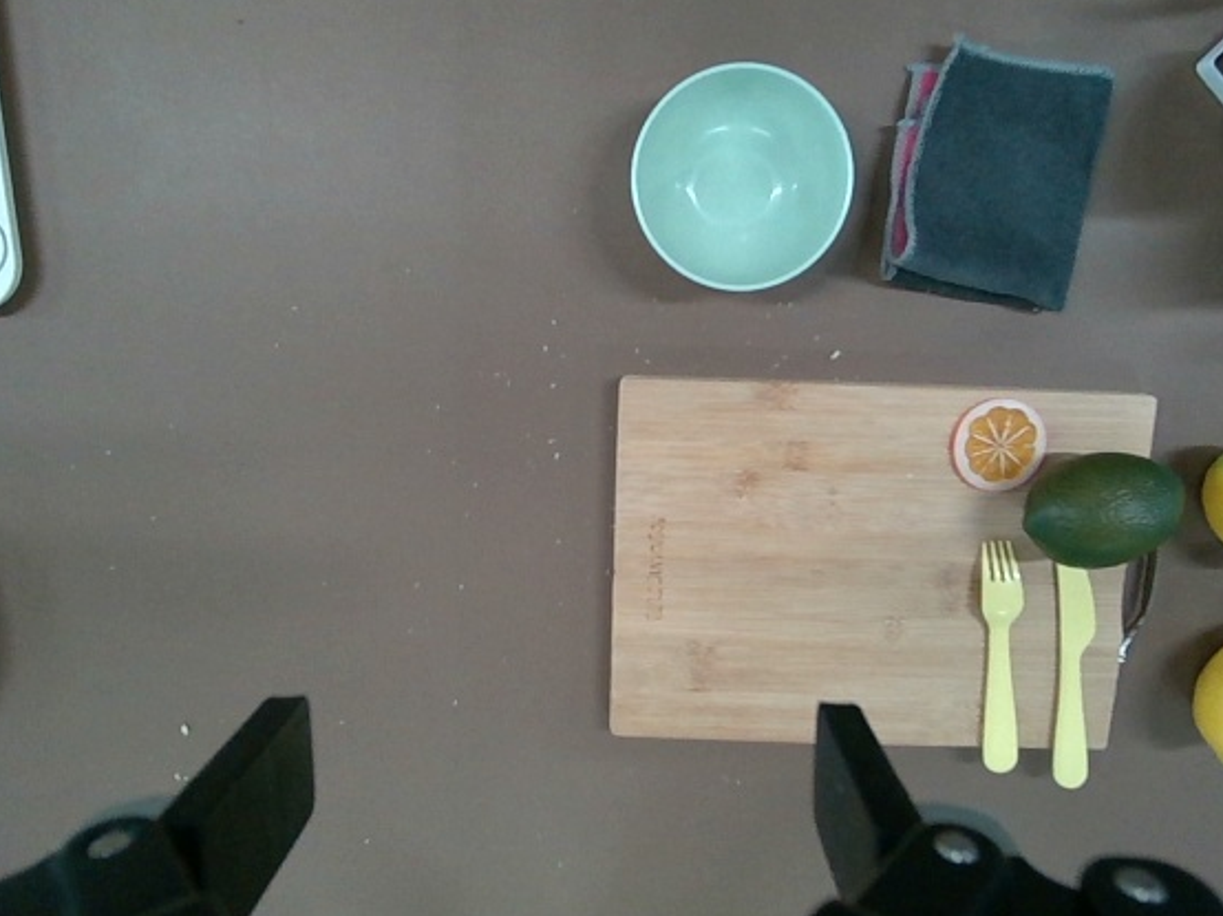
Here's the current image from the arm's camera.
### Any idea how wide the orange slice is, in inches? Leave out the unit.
2.2

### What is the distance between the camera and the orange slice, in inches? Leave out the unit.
20.3

